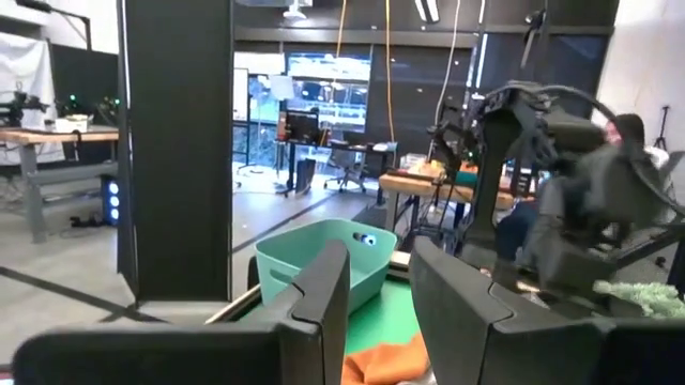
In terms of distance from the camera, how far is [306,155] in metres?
4.92

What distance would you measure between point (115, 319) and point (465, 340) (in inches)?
93.39

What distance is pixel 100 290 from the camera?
2208 mm

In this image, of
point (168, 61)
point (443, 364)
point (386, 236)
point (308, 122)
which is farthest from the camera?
point (308, 122)

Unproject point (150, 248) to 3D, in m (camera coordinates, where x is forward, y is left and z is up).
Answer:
(1.994, 1.133, -0.307)

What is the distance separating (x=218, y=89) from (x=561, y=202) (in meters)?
1.78

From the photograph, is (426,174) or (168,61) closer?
(168,61)

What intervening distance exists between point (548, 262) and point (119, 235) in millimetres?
2538

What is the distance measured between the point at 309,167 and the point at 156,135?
10.217ft

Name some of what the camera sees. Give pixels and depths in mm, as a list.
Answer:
- table (381, 294): 735 mm

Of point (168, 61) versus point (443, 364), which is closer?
point (443, 364)

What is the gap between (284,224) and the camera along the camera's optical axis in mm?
3561

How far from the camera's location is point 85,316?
6.399ft

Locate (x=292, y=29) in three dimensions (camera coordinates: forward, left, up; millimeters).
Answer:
(4923, 759, 2375)

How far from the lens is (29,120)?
9.336ft

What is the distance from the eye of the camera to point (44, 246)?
2.80m

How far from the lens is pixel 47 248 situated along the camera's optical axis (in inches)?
108.66

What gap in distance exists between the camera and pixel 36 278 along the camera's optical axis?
7.569 feet
